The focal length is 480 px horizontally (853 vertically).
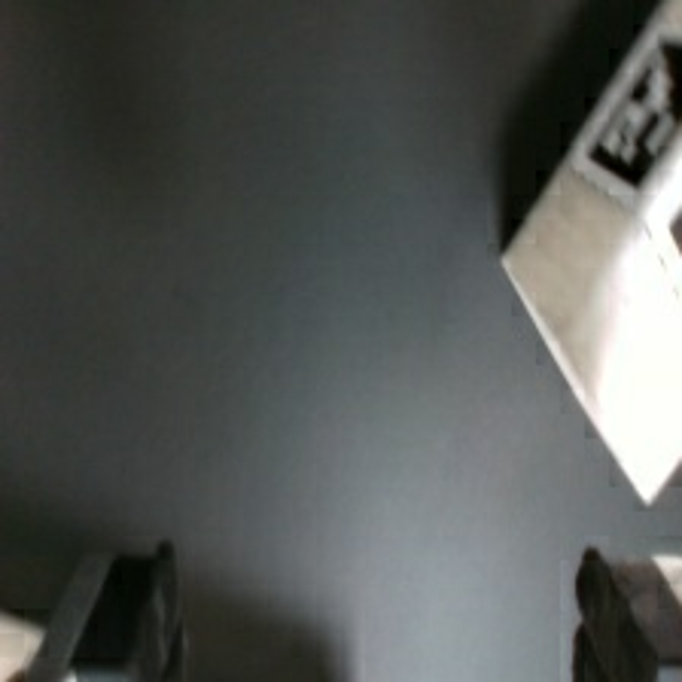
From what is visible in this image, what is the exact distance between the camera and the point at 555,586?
0.449 feet

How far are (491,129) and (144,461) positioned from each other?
0.313 ft

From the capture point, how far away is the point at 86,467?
0.121m

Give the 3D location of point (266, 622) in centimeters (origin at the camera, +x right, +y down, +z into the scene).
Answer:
(-2.2, 4.5, 13.4)

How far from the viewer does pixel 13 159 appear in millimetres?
105

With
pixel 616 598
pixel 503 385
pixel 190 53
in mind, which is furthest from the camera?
pixel 503 385

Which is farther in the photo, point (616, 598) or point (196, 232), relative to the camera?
point (196, 232)

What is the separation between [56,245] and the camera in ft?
0.358

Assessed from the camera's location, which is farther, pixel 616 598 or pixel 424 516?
pixel 424 516

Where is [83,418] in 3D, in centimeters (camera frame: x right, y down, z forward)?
(-6.4, 1.1, 11.8)

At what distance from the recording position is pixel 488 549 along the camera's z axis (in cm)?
13.3

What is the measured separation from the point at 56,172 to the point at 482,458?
0.357 feet

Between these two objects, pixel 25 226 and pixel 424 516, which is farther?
pixel 424 516

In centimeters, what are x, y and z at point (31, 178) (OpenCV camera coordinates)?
(-6.9, -1.9, 10.6)

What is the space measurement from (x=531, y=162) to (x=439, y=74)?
0.025 m

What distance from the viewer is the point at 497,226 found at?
0.114 meters

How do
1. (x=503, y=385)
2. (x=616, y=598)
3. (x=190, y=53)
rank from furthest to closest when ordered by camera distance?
(x=503, y=385) → (x=190, y=53) → (x=616, y=598)

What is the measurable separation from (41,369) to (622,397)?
0.415 ft

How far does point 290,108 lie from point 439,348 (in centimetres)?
4.9

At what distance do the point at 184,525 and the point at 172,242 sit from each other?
4.3 centimetres

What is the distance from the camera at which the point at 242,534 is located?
12.7 centimetres

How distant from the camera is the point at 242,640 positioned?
0.134 metres

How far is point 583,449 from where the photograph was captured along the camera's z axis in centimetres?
12.8
